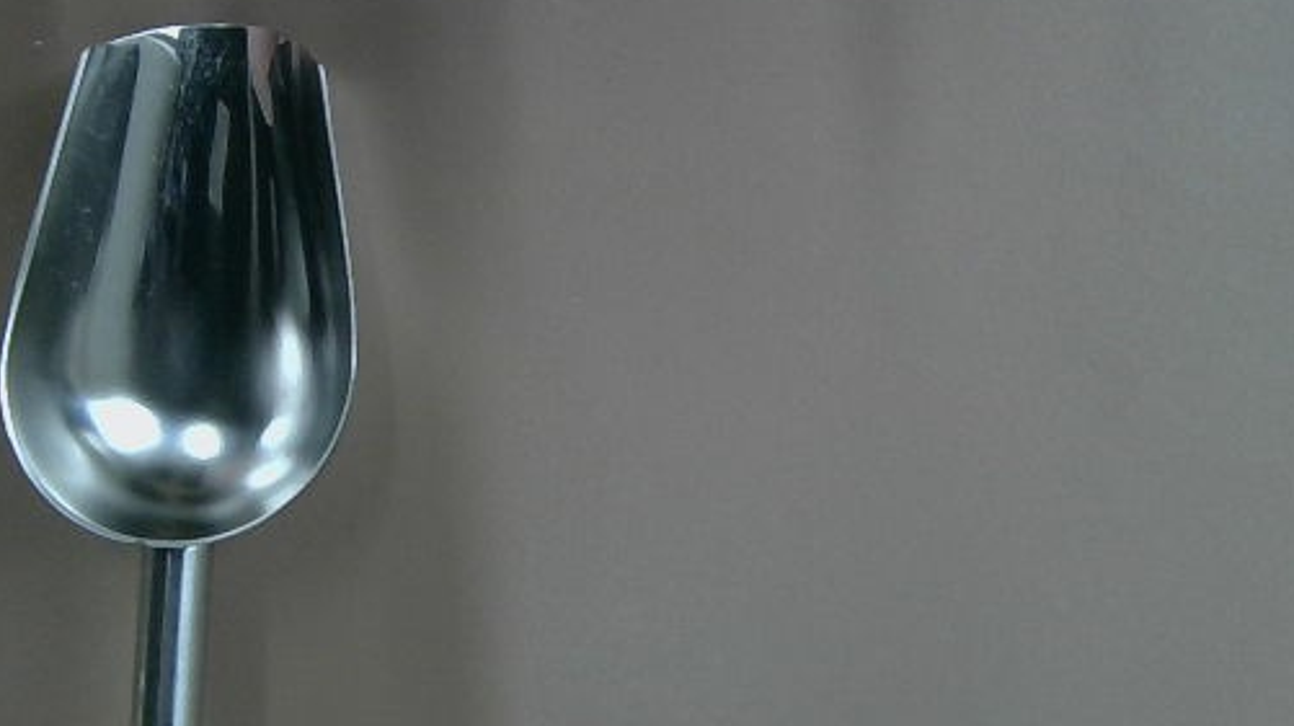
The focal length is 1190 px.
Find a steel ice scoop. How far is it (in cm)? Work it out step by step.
Location: (182, 339)
Endpoints: (2, 409), (305, 485)
Size in pixels = √((305 − 2)² + (485 − 409)²) = 312 px
Real size ≈ 8.5 cm
Distance from the camera = focal length × real size ÷ size in pixels = 1190 × 8.5 ÷ 312 = 32.4 cm
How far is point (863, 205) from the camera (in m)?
0.350
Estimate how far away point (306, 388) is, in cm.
33.8
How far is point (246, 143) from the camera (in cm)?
34.2
